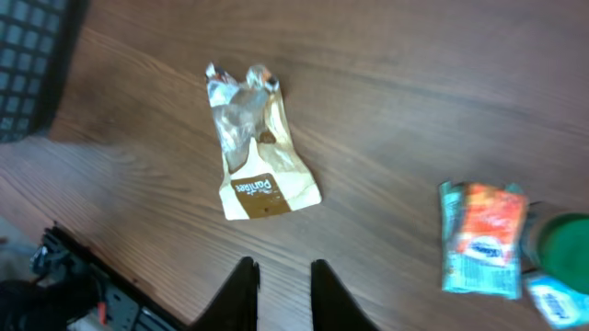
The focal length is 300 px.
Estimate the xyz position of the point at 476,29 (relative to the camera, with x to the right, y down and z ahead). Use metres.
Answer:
(0.210, -0.153, 0.338)

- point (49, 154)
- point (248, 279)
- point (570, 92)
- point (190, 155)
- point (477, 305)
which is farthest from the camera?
point (49, 154)

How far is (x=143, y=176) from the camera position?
1.623 ft

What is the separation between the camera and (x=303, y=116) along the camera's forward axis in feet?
1.33

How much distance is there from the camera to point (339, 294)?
0.07 m

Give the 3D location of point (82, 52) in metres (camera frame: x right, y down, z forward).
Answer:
(-0.376, -0.200, 0.531)

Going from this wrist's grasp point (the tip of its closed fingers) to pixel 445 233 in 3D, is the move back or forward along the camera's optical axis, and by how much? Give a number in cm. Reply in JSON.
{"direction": "forward", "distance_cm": 24.1}

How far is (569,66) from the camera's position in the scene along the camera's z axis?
12.30 inches

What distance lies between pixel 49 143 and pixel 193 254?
372mm

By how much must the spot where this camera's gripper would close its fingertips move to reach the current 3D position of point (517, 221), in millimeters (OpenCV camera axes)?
(219, 20, 192)

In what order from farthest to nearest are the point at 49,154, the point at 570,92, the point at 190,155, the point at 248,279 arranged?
the point at 49,154, the point at 190,155, the point at 570,92, the point at 248,279

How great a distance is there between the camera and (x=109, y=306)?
0.49 meters

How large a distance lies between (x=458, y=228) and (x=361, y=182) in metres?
0.12

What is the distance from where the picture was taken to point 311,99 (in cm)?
40.0

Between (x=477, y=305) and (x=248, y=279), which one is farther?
(x=477, y=305)

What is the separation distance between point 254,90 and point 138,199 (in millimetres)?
283

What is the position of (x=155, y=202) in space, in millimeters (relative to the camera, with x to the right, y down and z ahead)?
(-223, 63, 488)

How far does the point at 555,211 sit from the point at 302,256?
0.29 m

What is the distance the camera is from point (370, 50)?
375 mm

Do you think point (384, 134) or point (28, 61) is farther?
point (28, 61)

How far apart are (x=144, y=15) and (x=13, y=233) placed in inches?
20.59

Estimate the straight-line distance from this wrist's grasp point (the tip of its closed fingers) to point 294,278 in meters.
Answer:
0.34

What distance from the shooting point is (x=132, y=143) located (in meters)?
0.50

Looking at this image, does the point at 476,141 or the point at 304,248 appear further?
the point at 304,248

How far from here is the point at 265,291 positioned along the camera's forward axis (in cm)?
42.9

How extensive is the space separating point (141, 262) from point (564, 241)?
0.56m

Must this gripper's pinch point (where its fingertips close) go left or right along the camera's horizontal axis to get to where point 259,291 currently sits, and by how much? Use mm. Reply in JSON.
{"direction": "left", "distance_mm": 46}
